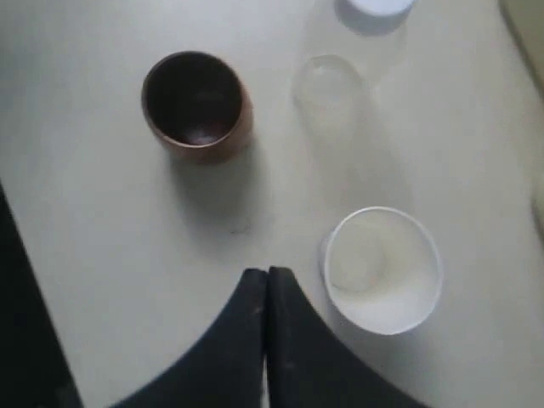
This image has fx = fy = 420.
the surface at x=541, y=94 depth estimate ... 14.1 inches.
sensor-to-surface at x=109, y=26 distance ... 13.9 inches.
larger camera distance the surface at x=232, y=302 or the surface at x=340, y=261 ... The surface at x=340, y=261.
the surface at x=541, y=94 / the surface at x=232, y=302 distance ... 14.5 inches.
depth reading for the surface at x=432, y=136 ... 13.8 inches.
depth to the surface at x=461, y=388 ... 12.9 inches.
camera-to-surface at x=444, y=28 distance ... 14.2 inches.
